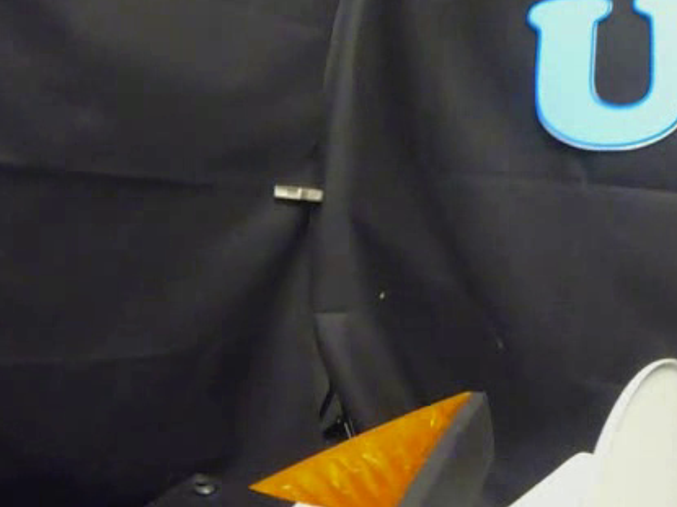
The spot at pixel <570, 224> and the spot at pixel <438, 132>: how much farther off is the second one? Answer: 19.5 cm.
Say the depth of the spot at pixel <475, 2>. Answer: 89.7 cm.
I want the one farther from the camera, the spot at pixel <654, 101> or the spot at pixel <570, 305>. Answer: The spot at pixel <570, 305>.
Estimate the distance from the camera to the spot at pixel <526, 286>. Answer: 84.6 cm.
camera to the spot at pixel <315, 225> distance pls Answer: 117.3 cm.
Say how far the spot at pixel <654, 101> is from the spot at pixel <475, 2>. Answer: 44.2 cm.
